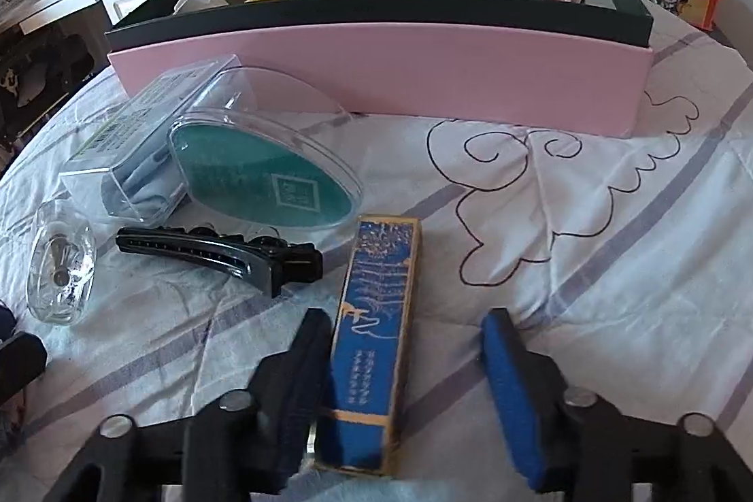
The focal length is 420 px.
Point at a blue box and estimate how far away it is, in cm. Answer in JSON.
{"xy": [360, 406], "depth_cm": 9.7}
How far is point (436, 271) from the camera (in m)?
0.134
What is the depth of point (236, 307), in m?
0.130
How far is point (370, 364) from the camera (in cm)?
10.3
